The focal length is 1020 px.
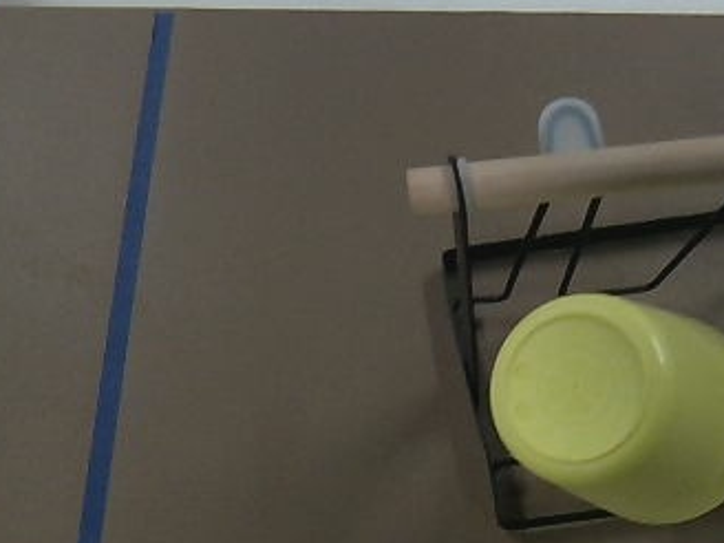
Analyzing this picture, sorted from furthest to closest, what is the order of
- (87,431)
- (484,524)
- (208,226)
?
(208,226)
(87,431)
(484,524)

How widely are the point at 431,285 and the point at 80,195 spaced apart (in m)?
0.179

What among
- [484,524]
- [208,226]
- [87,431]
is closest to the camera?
[484,524]

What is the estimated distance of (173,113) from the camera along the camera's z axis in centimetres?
53.5

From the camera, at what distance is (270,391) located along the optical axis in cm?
46.8

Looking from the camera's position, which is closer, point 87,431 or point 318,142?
point 87,431

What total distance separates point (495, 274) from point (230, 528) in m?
0.166

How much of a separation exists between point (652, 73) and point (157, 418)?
29.2 centimetres

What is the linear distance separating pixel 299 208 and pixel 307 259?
2.7 centimetres

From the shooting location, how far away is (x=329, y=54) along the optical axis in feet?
1.770

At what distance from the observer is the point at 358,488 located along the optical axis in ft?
1.458

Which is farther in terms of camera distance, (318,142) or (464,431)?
(318,142)

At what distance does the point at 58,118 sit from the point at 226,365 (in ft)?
0.531

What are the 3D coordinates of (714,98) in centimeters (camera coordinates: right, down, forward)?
(17.4, -8.6, 50.4)

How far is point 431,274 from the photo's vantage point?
1.581 ft

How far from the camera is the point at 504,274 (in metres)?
0.478

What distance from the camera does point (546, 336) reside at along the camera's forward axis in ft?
0.973

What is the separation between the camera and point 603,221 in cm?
48.3

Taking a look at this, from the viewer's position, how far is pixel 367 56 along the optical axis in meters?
0.537

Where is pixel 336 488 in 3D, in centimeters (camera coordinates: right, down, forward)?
(-1.1, 9.5, 44.6)

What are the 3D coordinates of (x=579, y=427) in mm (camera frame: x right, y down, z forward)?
(62, 44, 285)

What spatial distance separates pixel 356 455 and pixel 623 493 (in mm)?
172

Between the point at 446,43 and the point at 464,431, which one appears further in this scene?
the point at 446,43
